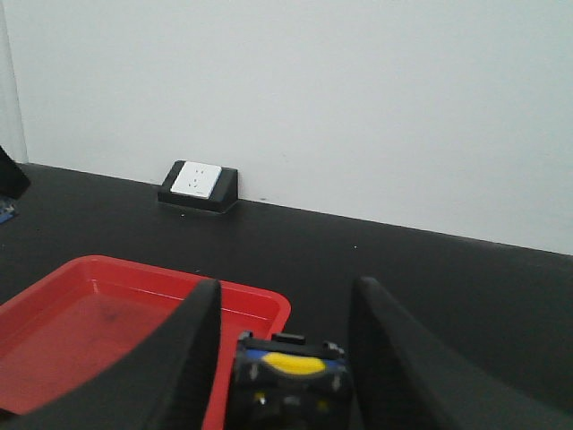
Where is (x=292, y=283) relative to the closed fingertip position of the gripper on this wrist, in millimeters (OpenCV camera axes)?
(12, 95, 555)

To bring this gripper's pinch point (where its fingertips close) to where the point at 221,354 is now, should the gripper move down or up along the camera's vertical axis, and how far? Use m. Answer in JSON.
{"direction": "down", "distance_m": 0.151}

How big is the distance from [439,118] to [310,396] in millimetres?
775

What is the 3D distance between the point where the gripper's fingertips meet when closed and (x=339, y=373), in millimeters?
21

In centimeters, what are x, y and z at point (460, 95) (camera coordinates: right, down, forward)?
(31.0, -18.7, 78.0)

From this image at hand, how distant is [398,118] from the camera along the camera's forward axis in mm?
825

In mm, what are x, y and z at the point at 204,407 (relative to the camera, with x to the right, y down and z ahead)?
(-18, 47, 101)

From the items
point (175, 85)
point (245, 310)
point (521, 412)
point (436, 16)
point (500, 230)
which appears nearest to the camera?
point (521, 412)

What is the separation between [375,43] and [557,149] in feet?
1.195

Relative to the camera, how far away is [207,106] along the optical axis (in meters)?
0.927

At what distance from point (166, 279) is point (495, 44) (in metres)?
0.646

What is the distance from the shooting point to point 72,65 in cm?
98.8

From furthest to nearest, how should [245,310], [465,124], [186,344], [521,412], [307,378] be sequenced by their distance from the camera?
[465,124] > [245,310] > [307,378] > [186,344] > [521,412]

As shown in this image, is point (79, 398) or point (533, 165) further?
point (533, 165)

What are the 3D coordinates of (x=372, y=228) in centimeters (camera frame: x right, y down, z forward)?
(17.3, 5.4, 87.2)

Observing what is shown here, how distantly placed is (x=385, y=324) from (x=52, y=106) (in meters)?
1.134

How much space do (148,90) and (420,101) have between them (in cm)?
56.3

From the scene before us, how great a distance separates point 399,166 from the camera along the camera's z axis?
857 mm

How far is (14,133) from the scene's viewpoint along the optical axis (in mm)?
1099

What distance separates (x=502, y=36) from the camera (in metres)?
0.730

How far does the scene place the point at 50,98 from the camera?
1038 millimetres

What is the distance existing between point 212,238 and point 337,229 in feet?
0.793

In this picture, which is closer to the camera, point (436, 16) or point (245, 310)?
point (245, 310)

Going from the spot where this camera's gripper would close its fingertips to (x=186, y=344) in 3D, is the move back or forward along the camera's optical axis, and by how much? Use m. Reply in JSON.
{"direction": "back", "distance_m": 0.037}

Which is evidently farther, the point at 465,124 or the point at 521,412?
the point at 465,124

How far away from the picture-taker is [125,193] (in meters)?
0.974

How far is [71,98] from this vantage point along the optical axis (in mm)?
1021
